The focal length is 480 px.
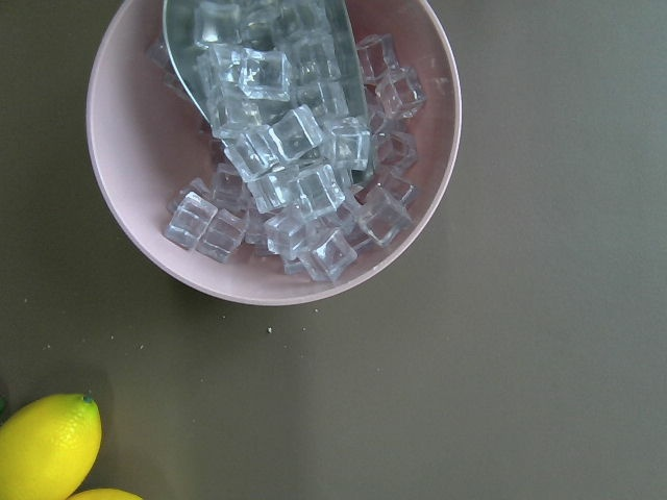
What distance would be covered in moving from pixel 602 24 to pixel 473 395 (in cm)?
27.5

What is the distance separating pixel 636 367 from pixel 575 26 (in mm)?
242

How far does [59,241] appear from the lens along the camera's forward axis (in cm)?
36.7

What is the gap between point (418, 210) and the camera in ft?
0.872

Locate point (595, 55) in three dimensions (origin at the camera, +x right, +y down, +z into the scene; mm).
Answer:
(181, -134, 333)

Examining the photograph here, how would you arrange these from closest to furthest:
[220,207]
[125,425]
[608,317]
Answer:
[220,207] → [608,317] → [125,425]

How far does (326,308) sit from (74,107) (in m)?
0.244

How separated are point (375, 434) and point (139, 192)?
235mm

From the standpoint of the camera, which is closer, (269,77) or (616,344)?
(269,77)

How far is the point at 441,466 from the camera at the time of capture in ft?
1.152

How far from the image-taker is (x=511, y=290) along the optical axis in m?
0.343

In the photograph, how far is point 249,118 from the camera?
0.264m

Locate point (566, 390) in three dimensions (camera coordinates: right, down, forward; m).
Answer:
(0.165, 0.101, 0.343)

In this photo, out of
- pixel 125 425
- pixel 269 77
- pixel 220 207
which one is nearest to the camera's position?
pixel 269 77

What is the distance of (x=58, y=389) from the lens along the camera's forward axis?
370 millimetres

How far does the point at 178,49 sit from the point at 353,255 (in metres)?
0.148

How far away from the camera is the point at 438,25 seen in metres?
0.245

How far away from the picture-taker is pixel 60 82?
0.364 m

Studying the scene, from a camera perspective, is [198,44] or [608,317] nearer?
[198,44]

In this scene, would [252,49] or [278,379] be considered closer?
[252,49]

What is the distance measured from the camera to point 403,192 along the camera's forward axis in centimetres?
28.1

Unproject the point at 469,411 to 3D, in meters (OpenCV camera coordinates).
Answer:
(0.097, 0.118, 0.348)

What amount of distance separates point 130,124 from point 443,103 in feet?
0.599
